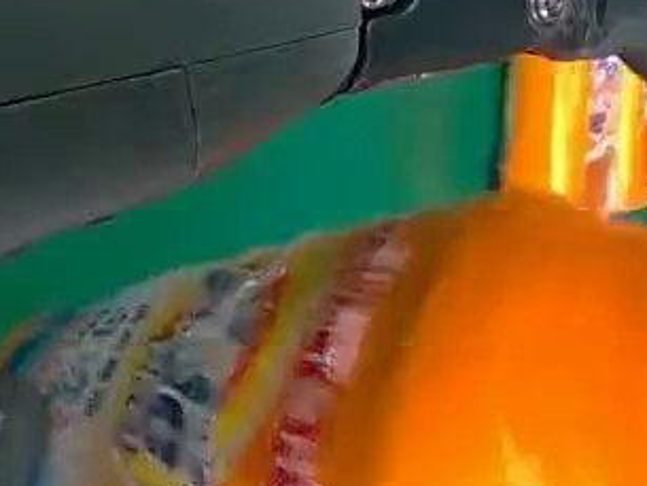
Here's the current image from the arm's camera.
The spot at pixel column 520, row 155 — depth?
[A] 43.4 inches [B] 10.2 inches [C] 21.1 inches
C

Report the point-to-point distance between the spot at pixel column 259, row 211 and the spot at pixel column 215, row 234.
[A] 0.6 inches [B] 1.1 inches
B

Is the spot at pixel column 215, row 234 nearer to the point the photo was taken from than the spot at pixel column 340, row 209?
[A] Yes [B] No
A

